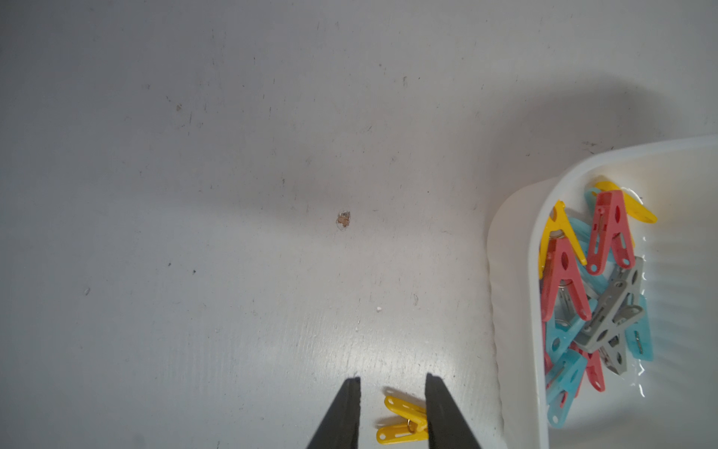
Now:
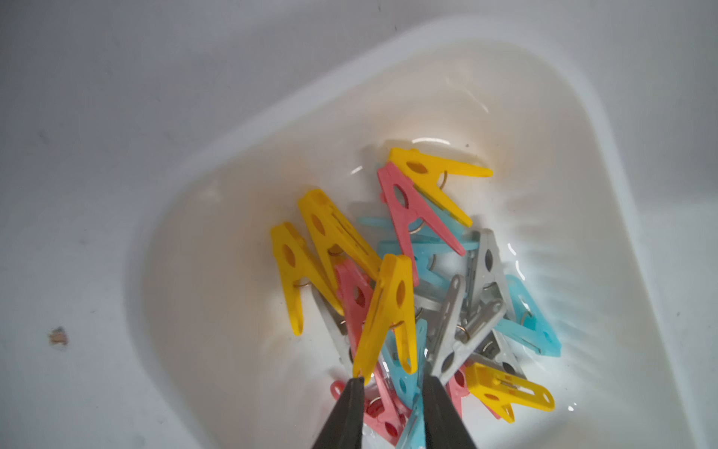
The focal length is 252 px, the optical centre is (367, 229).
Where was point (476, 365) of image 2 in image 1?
[606, 347]
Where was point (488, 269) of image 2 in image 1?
[632, 283]
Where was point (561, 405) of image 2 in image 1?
[628, 404]
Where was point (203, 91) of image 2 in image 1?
[503, 100]
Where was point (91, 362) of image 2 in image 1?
[356, 250]
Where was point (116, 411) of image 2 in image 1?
[354, 293]
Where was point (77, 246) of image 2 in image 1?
[386, 165]
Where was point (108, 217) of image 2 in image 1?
[413, 154]
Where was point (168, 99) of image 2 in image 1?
[481, 95]
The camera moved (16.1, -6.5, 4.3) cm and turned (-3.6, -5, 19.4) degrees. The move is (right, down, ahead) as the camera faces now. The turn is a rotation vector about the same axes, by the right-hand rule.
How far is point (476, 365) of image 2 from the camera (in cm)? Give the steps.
In image 1: (606, 347)
Lens distortion: small, but non-square pixels can throw off triangulation
Depth ≈ 13.9 cm
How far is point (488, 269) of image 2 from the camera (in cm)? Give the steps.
In image 1: (632, 283)
Lens distortion: small
Without the rotation = (632, 283) rotated by (3.6, 5, -19.4) degrees = (683, 168)
Shift in x = 683 - 488 = 195 px
Pixels from centre = 683 - 367 = 316 px
Depth = (focal length · move right - pixels from centre · move ahead) / shift = (252 · 16.1 - 316 · 4.3) / 195 = (4057.2 - 1358.8) / 195 = 2698.4 / 195 = 13.8 cm
